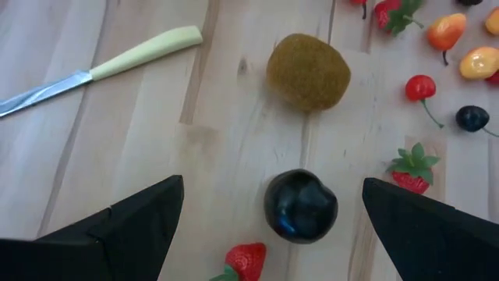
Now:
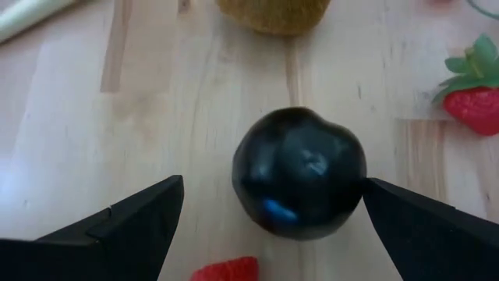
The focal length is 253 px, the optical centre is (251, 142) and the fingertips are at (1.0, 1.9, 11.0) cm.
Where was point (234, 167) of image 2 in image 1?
[266, 196]
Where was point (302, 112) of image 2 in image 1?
[311, 177]
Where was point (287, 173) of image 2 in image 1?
[297, 209]
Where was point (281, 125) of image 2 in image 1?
[299, 183]
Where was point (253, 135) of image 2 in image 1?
[282, 183]
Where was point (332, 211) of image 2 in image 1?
[314, 231]
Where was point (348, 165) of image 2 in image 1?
[326, 210]
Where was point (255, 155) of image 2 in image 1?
[282, 195]
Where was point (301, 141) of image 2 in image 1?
[308, 194]
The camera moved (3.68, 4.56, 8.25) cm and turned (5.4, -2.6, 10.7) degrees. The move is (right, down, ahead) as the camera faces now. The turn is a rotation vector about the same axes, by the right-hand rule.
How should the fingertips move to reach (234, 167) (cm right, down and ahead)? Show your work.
Same point in image 1: (266, 196)
Lens distortion: small
Corrected for the turn = (266, 196) rotated by (-5.4, 2.6, -10.7) degrees = (290, 217)
Parallax in x = 290 − 234 = 56 px
Pixels from centre = 290 − 251 = 39 px
Depth = (focal length × move right − pixels from centre × move ahead) ÷ parallax = (253 × 3.68 − 39 × 8.25) ÷ 56 = (931.04 − 321.75) ÷ 56 = 609.29 ÷ 56 = 10.9 cm
Right of the camera = (x − centre x) × depth ÷ focal length = (234 − 251) × 10.9 ÷ 253 = -0.7 cm
Down from the camera = (y − centre y) × depth ÷ focal length = (167 − 142) × 10.9 ÷ 253 = 1.1 cm
Offset = (right, down, depth) − fingertips = (-0.7, 1.1, 10.9) − (1.0, 1.9, 11.0) = (-1.7, -0.8, -0.1) cm
Between the fingers? yes
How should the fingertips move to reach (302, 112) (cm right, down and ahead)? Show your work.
Same point in image 1: (311, 177)
Lens distortion: small
Corrected for the turn = (311, 177) rotated by (-5.4, 2.6, -10.7) degrees = (332, 189)
Parallax in y = 189 − 112 = 77 px
Pixels from centre = 189 − 142 = 47 px
Depth = (focal length × move down − pixels from centre × move ahead) ÷ parallax = (253 × 4.56 − 47 × 8.25) ÷ 77 = (1153.68 − 387.75) ÷ 77 = 765.93 ÷ 77 = 9.9 cm
Right of the camera = (x − centre x) × depth ÷ focal length = (302 − 251) × 9.9 ÷ 253 = 2.0 cm
Down from the camera = (y − centre y) × depth ÷ focal length = (112 − 142) × 9.9 ÷ 253 = -1.2 cm
Offset = (right, down, depth) − fingertips = (2.0, -1.2, 9.9) − (1.0, 1.9, 11.0) = (1.0, -3.1, -1.1) cm
Between the fingers? no
